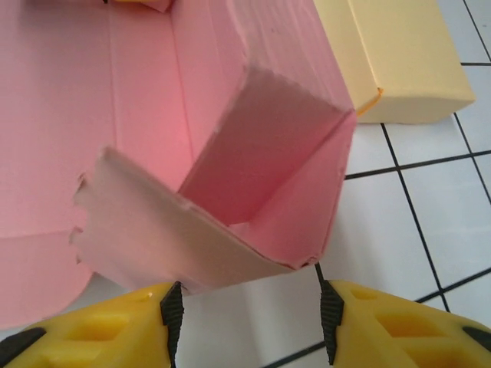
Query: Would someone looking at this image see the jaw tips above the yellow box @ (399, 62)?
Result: No.
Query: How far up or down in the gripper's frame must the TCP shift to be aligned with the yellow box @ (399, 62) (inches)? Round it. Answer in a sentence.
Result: The up/down offset of the yellow box @ (399, 62) from the tool axis, in gripper coordinates, is 2 in up.
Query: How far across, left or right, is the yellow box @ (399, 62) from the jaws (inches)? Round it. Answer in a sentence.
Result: Relative to the jaws, the side-to-side position of the yellow box @ (399, 62) is 4 in right.
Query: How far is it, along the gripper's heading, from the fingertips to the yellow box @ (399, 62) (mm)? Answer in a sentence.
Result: The remaining forward travel before the fingers are even with the yellow box @ (399, 62) is 166 mm.
